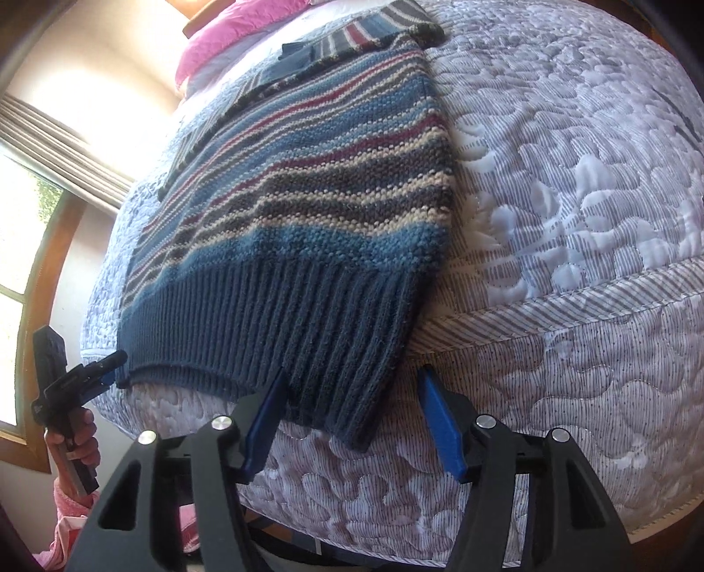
Point to a striped knit sweater, then give the depth in centimeters. Answer: (308, 185), 15.1 cm
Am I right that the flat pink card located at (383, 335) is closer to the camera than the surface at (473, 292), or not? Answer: I don't see the flat pink card anywhere in the frame.
